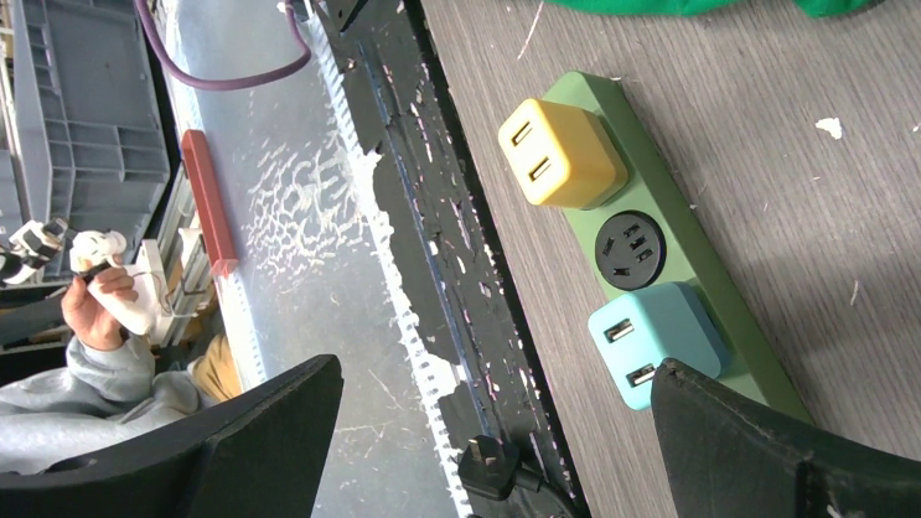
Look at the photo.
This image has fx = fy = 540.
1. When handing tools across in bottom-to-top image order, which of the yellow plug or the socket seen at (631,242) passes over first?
The socket.
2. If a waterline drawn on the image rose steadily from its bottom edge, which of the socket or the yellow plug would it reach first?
The socket.
